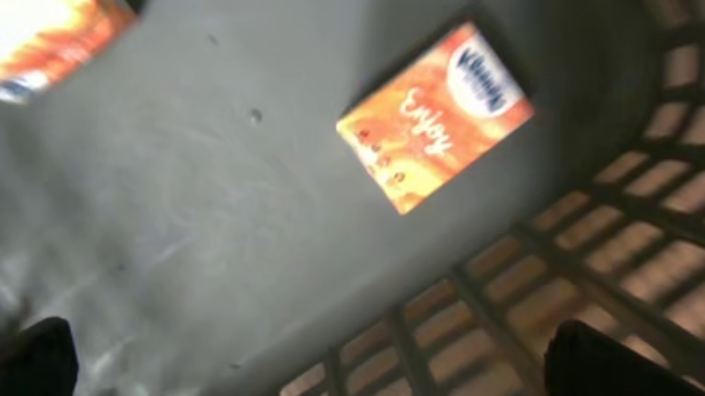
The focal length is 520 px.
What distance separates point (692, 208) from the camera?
0.668 ft

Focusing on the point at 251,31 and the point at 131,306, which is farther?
the point at 131,306

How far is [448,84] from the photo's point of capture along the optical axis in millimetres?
233

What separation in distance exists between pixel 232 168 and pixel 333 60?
0.07 m

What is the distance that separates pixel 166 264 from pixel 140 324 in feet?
0.12

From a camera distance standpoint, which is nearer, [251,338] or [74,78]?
[74,78]

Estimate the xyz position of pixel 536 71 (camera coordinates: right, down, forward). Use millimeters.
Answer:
(88, -61, 257)

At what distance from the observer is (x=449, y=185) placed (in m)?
0.26

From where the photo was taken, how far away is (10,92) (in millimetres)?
223

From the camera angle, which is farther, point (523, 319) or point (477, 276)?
point (477, 276)

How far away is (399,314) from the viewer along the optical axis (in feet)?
0.84

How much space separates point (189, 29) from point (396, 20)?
101mm

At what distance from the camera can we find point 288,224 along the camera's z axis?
10.39 inches

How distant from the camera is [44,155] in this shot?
0.821 feet

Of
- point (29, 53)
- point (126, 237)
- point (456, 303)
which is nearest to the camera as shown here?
point (29, 53)

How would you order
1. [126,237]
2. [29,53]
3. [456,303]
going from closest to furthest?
[29,53] < [456,303] < [126,237]

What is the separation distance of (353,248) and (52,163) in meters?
0.16

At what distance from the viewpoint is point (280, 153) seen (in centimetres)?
25.7

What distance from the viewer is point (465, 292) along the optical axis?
24.2 centimetres

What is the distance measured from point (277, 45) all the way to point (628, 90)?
169 millimetres

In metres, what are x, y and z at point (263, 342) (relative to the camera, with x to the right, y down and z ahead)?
(-0.047, 0.074, 0.274)

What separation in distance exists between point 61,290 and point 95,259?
0.03m

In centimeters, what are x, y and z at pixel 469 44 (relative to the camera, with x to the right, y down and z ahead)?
(5.1, -6.8, 23.2)
